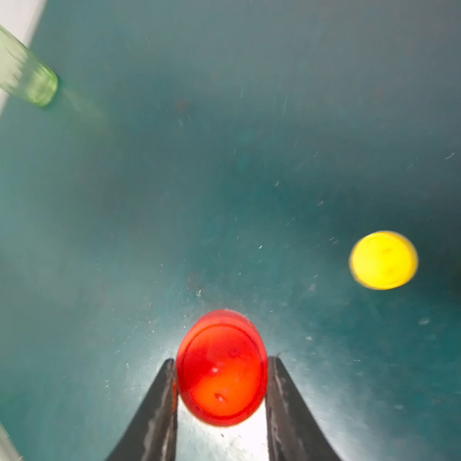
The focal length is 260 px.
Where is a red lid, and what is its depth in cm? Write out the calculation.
Position in the image: (221, 360)
Opposite edges: (177, 367), (267, 367)
Apparent size = 267 − 177 = 90 px
Actual size ≈ 3.0 cm
Depth = focal length × actual size ÷ apparent size = 260 × 3.0 ÷ 90 = 8.7 cm
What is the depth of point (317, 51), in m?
0.26
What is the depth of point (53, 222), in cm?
36.2
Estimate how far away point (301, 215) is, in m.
0.23
